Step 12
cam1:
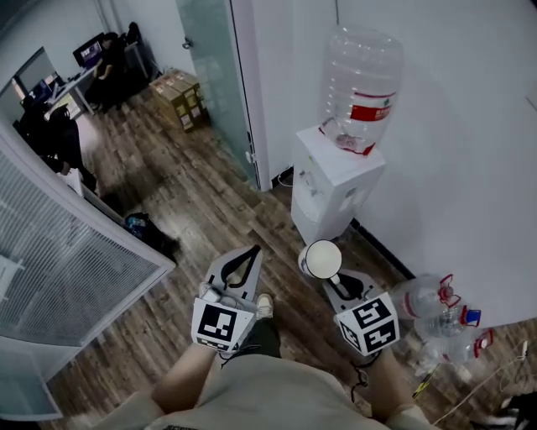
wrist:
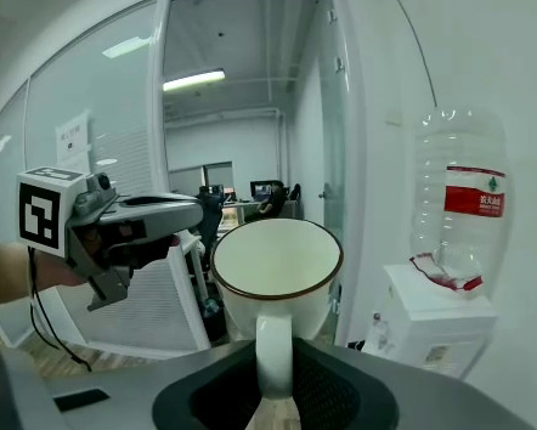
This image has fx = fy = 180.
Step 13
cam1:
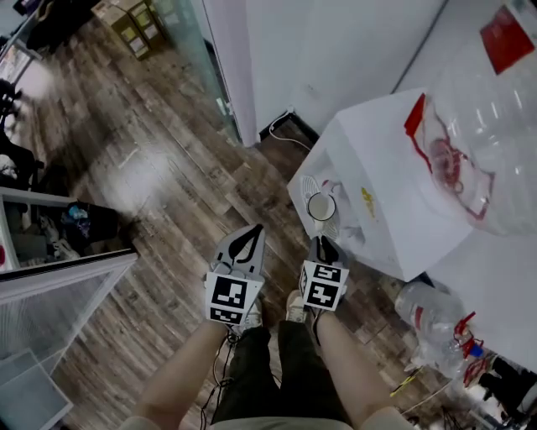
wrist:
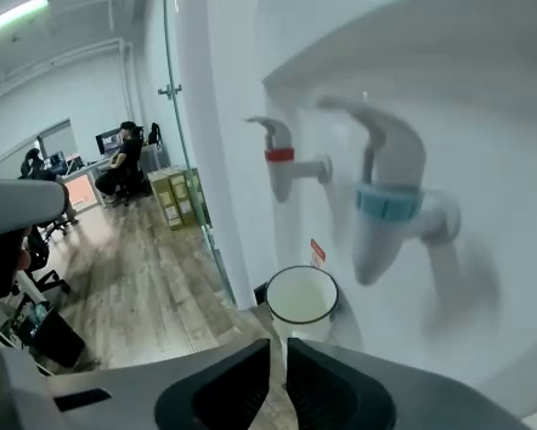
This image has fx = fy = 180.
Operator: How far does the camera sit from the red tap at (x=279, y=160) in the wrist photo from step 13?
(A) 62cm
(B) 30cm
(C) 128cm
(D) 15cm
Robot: D
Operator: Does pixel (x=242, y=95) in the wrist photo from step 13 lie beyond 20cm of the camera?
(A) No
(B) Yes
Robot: B
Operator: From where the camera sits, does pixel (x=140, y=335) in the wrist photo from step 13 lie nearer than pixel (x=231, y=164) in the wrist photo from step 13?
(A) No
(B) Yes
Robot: A
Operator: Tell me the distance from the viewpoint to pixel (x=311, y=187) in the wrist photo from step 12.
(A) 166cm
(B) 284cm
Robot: B
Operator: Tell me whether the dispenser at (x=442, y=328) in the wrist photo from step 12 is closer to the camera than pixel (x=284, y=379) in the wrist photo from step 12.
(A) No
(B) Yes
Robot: A
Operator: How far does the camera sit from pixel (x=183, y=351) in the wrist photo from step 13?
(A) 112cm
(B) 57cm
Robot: B
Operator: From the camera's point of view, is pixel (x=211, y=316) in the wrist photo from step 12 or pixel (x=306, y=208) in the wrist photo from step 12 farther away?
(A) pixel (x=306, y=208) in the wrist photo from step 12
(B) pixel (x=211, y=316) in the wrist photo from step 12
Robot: A
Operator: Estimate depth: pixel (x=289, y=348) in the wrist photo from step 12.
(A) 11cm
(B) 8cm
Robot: B
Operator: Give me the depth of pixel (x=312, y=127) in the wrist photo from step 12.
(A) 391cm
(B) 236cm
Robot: B
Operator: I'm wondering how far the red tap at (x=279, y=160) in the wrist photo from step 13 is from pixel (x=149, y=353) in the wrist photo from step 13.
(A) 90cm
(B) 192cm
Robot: A
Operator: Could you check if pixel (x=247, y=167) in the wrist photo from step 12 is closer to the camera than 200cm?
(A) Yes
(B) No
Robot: B
